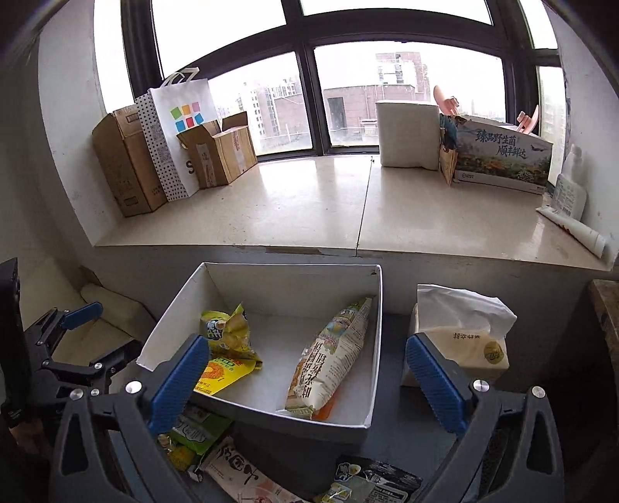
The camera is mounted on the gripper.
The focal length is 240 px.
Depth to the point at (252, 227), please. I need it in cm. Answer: 42.5 centimetres
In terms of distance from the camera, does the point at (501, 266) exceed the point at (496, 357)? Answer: yes
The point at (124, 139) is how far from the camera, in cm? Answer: 49.2 centimetres
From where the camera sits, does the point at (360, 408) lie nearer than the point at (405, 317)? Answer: yes
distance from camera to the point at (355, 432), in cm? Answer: 17.2 centimetres
